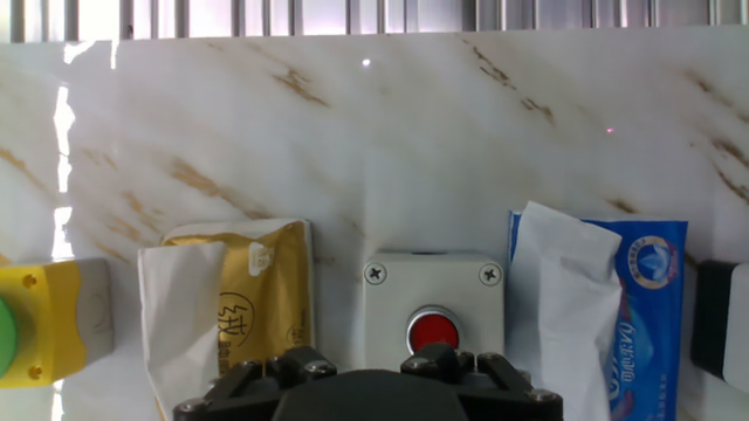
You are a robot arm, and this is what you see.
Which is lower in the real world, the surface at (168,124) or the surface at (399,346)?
the surface at (168,124)

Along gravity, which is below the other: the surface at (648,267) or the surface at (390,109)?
the surface at (390,109)

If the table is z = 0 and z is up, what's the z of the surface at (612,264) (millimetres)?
about 59 millimeters

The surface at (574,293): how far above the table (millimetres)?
about 63 millimeters

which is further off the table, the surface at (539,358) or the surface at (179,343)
the surface at (179,343)

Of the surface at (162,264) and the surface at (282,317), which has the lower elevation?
the surface at (282,317)

